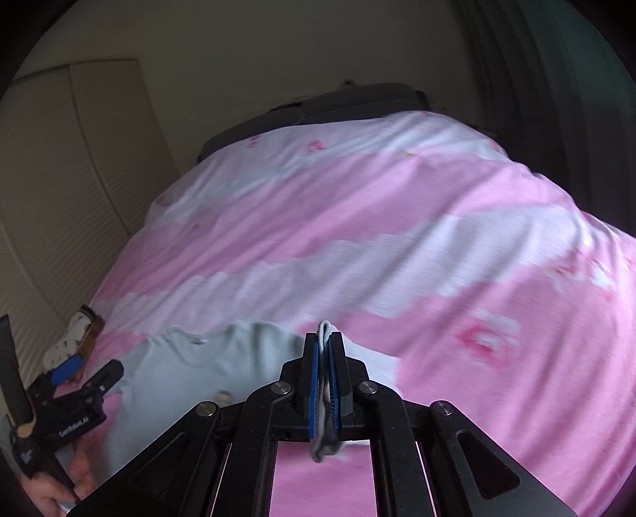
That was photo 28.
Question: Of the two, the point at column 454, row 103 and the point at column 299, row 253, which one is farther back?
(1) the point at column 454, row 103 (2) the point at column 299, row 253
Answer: (1)

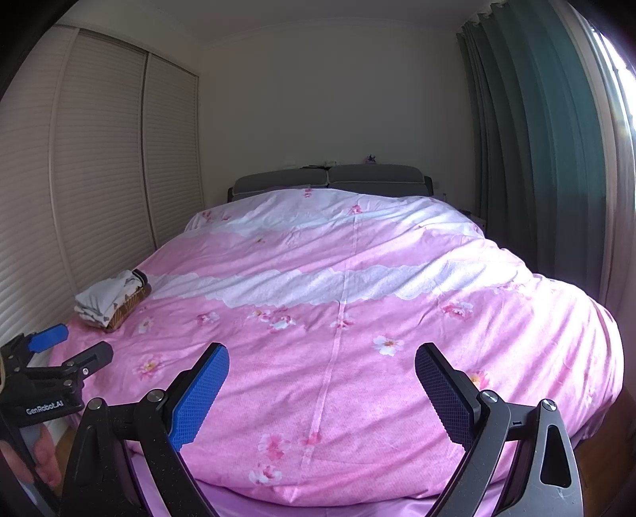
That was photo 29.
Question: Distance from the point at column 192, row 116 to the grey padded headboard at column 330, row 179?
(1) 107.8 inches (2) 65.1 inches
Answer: (2)

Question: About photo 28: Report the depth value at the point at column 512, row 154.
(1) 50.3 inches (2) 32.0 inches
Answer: (1)

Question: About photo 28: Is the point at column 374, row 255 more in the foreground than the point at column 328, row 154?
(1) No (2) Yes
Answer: (2)

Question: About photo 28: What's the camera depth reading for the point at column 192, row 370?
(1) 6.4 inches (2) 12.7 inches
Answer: (2)

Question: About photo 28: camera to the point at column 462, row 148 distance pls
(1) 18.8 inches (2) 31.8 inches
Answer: (1)

